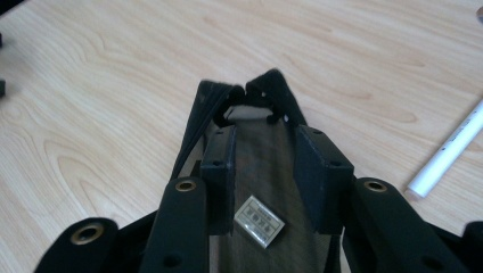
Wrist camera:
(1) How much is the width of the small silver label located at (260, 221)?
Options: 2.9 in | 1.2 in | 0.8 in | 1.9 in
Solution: 1.2 in
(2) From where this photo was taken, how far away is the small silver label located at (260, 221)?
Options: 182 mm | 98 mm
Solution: 182 mm
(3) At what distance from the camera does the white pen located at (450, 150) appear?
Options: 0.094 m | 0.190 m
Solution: 0.190 m
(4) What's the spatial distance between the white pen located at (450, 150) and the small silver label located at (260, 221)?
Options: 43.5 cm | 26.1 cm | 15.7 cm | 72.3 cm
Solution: 15.7 cm
